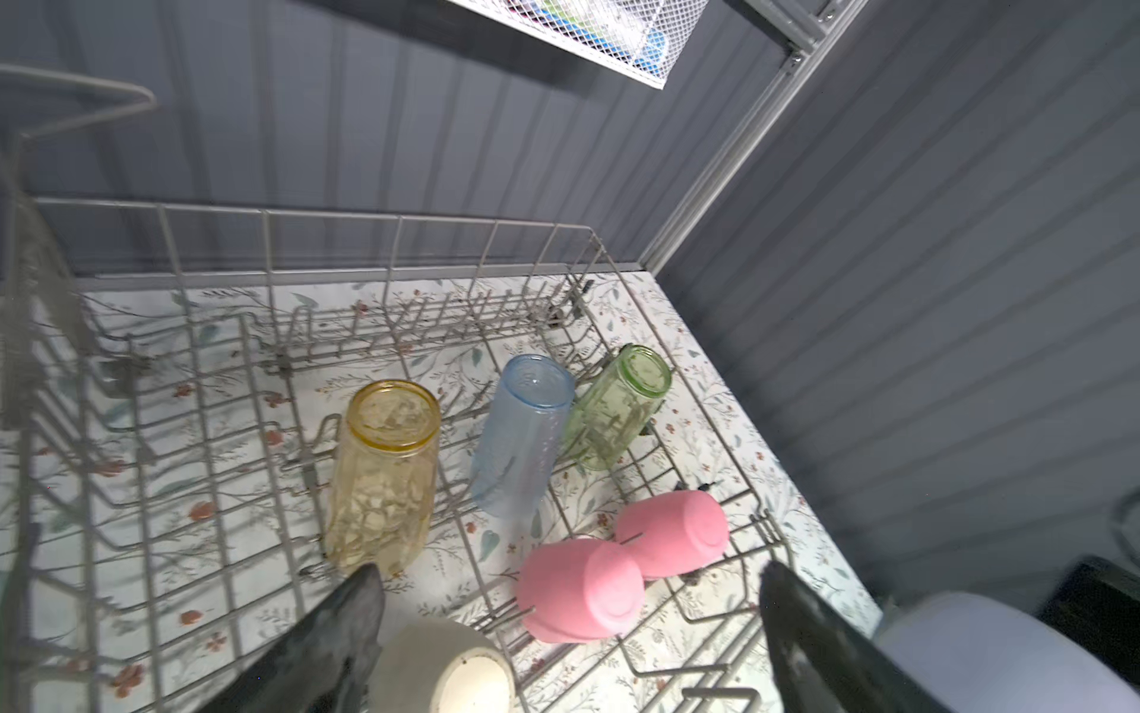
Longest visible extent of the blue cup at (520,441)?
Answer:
15cm
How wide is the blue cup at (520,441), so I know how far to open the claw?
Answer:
7cm
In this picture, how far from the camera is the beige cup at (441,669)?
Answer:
23cm
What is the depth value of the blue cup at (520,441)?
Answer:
34cm
